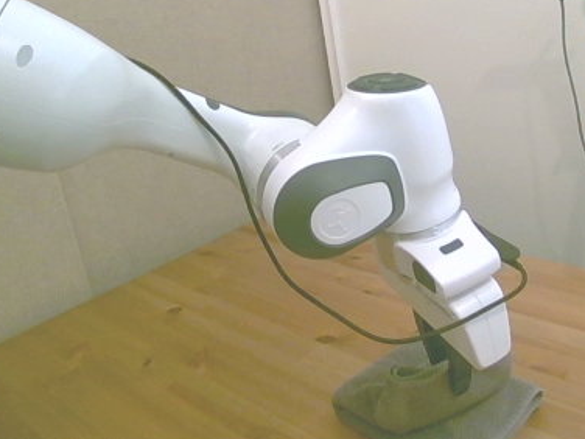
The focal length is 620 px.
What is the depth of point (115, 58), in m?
0.42
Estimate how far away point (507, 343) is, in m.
0.53
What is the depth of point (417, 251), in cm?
53.3
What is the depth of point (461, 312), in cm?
51.1
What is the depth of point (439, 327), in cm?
58.4
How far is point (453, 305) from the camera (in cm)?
51.6
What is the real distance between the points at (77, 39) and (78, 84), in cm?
3.2
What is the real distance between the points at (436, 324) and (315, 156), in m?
0.22
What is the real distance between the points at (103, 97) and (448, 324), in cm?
35.0
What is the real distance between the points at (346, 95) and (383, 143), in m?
0.05
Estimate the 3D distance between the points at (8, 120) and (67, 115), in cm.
3.2
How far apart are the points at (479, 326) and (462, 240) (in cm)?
7.3
